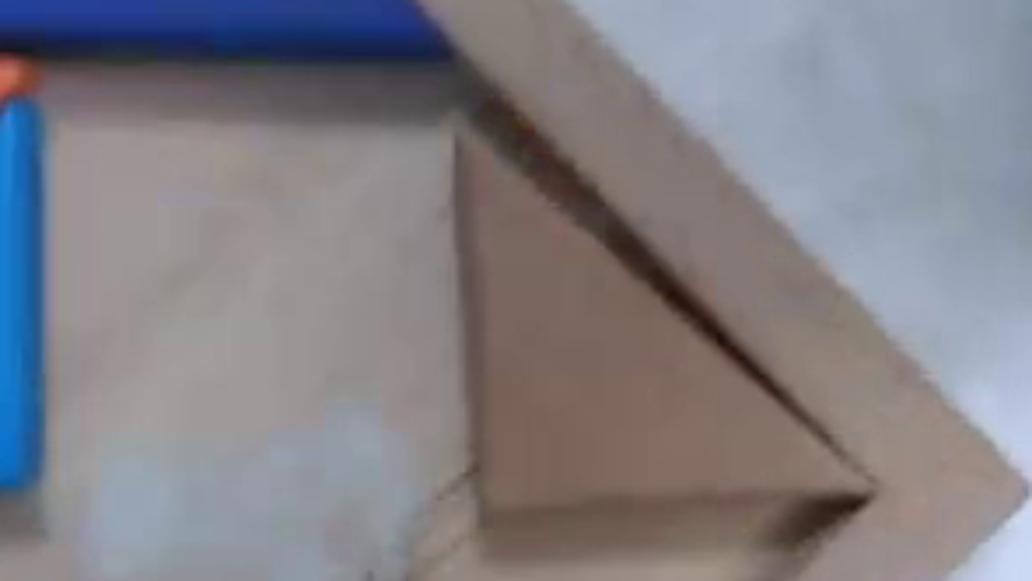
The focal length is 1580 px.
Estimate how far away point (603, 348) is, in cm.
14.1
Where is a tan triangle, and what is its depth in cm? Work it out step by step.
Pixel: (603, 400)
Edges: (491, 513), (671, 307)
Apparent size = √((671 - 491)² + (513 - 307)²) = 274 px
Actual size ≈ 2.5 cm
Depth = focal length × actual size / apparent size = 1580 × 2.5 / 274 = 14.4 cm
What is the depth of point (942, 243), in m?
0.15
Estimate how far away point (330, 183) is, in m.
0.15
